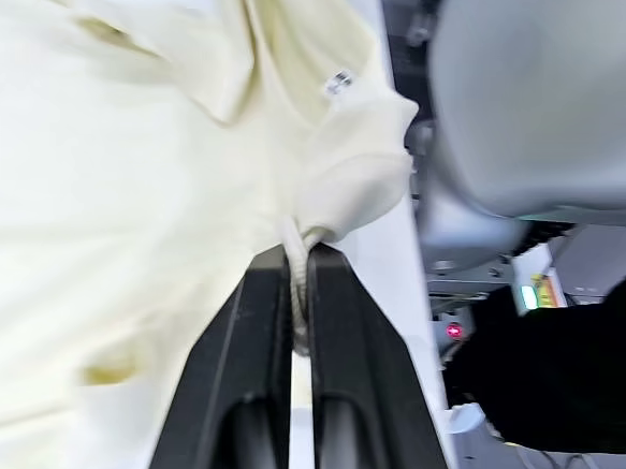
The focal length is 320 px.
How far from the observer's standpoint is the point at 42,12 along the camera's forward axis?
0.24 m

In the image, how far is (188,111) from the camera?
23.0 cm

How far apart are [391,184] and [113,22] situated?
0.26 m

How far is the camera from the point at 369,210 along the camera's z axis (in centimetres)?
9.3

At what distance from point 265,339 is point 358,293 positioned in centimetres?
2.1

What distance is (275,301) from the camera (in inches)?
2.63

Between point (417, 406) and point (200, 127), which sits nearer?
point (417, 406)

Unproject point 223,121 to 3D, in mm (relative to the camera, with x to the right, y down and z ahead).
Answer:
(-60, -75, 224)

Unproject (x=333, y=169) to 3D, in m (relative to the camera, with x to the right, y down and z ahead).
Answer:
(0.006, -0.019, 0.094)

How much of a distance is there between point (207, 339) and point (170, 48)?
0.816 ft

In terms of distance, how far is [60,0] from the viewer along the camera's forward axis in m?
0.24

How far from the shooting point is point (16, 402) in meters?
0.15

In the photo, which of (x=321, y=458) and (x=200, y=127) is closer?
(x=321, y=458)

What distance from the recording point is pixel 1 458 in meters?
0.14

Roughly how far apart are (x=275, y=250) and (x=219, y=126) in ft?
0.56

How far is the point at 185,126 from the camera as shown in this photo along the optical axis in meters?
0.23

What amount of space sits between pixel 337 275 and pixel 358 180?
0.03 m

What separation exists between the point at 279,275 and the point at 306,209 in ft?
0.07

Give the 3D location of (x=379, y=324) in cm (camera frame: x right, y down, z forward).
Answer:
(1.3, 1.8, 6.2)

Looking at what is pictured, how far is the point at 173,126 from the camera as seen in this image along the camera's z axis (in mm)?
226
